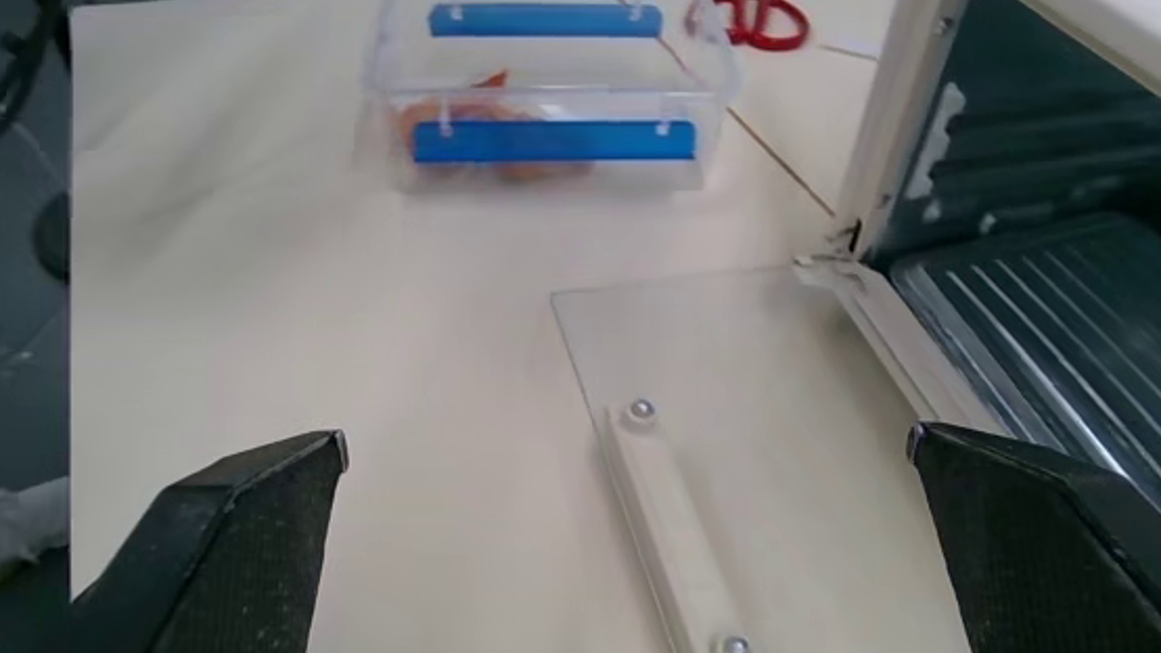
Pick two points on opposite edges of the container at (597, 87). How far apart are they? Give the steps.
True size ≈ 19.6 cm
Edge pixels: (367, 86), (737, 89)
Size in pixels = √((737 - 367)² + (89 - 86)²) = 370 px
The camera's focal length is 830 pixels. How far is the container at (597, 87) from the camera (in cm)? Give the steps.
Depth = focal length × true size / size in pixels = 830 × 19.6 / 370 = 44.0 cm
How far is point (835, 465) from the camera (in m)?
0.34
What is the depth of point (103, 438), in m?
0.34
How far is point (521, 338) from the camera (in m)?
0.39
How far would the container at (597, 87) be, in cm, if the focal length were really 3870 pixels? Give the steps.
Depth = focal length × true size / size in pixels = 3870 × 19.6 / 370 = 205.0 cm
